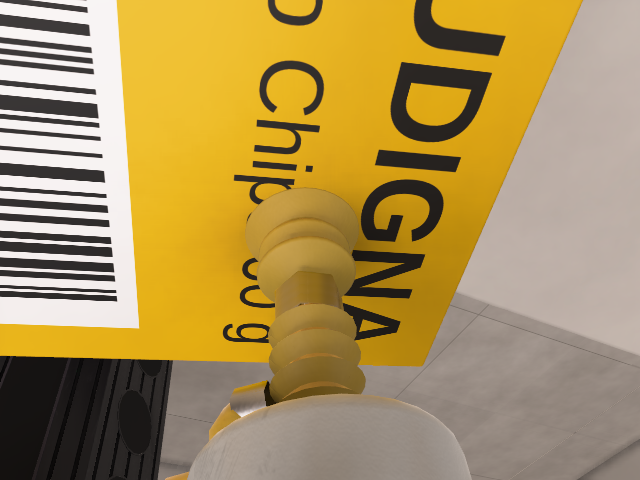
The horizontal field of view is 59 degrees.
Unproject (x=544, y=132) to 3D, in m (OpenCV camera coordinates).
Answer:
(0.159, -0.076, 0.403)

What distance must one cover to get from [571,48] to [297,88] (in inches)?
12.70

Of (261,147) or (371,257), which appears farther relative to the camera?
(371,257)

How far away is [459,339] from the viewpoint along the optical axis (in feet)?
5.73

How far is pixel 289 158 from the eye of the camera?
0.11m

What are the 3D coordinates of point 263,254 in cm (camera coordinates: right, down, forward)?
(-1.2, 0.3, 11.7)

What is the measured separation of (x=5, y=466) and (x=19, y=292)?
3.051 feet

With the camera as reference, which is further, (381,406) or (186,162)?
(186,162)

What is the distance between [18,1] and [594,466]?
9.115 feet

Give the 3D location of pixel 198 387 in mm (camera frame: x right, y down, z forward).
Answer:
(-381, 463, 1785)

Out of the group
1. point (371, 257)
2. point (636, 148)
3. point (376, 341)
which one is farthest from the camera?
point (636, 148)

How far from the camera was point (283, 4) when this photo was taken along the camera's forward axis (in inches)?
3.65

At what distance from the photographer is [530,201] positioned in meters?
0.44

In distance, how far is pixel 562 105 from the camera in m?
0.39

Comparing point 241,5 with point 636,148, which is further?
point 636,148

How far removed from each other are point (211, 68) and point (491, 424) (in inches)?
87.13

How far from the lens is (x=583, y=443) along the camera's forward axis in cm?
225.1

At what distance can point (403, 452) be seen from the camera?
6.7 cm

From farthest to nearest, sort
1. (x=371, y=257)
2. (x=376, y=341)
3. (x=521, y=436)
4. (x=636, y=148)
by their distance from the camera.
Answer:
(x=521, y=436) > (x=636, y=148) > (x=376, y=341) > (x=371, y=257)

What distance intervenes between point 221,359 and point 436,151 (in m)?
0.08

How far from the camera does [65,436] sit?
0.89m

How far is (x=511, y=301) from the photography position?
51.9 cm

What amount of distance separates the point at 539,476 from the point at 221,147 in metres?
2.68
